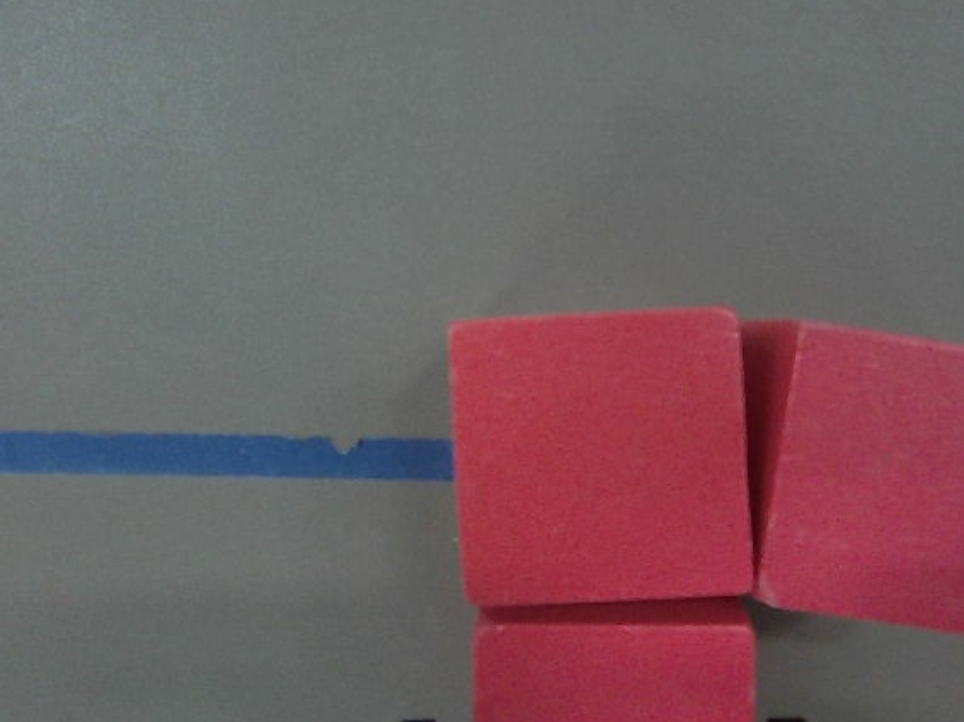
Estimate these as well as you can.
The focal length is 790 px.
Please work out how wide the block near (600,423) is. About 52 mm
